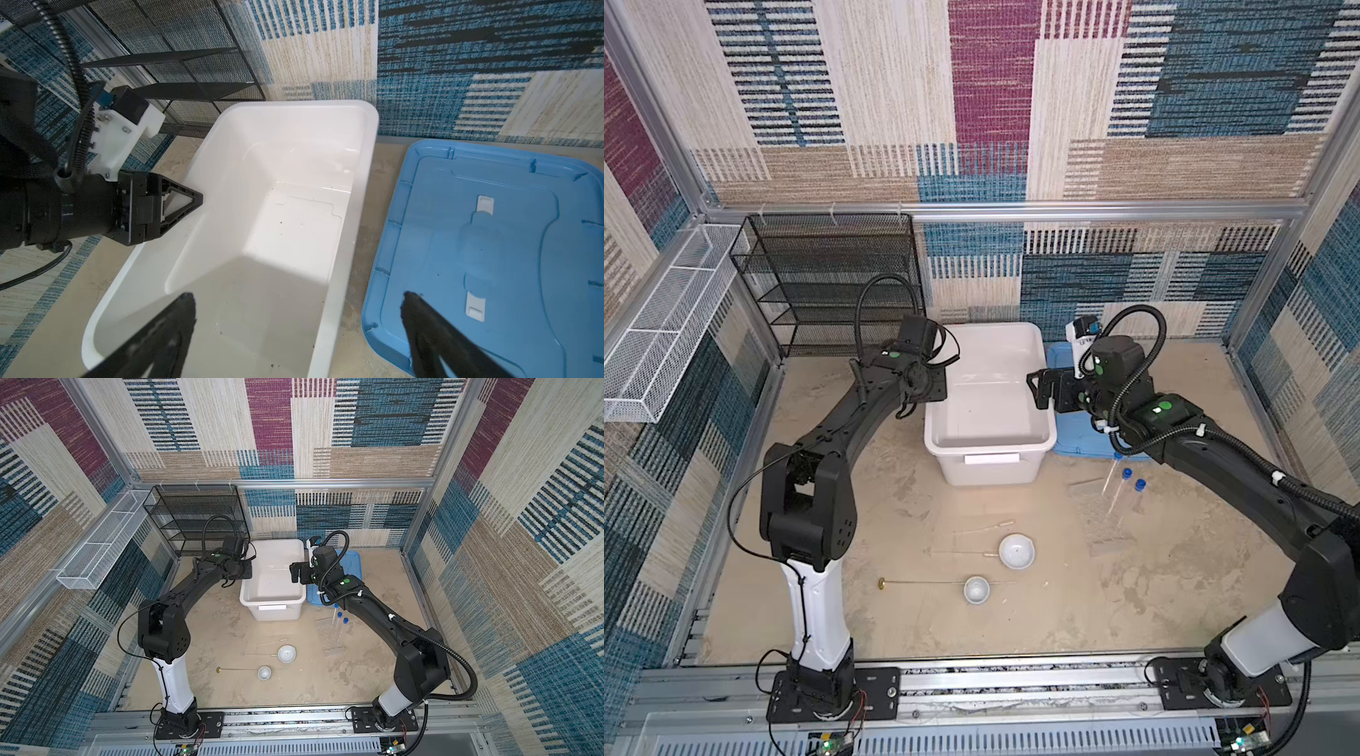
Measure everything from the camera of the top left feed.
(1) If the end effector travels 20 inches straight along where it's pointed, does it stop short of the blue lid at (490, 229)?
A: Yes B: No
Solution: B
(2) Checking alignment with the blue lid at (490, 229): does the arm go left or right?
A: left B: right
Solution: B
